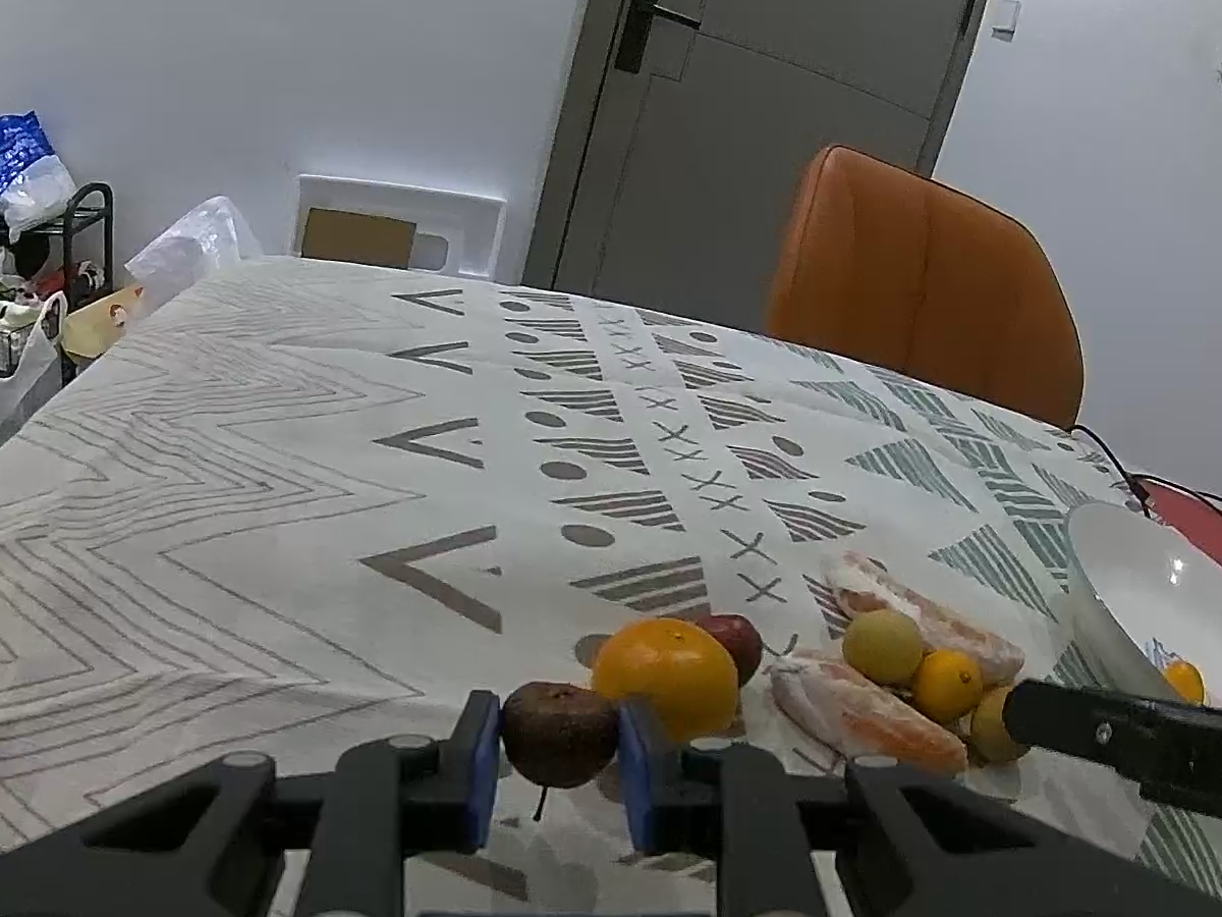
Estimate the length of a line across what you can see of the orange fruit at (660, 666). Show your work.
Actual size ≈ 3.9 cm
Edge pixels: (611, 635), (735, 714)
Size in pixels = √((735 - 611)² + (714 - 635)²) = 147 px
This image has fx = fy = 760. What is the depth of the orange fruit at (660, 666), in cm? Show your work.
Depth = focal length × actual size / size in pixels = 760 × 3.9 / 147 = 20.2 cm
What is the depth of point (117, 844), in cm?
7.2
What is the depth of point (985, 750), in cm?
21.9
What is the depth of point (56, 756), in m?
0.149
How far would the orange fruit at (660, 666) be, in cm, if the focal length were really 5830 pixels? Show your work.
Depth = focal length × actual size / size in pixels = 5830 × 3.9 / 147 = 154.7 cm
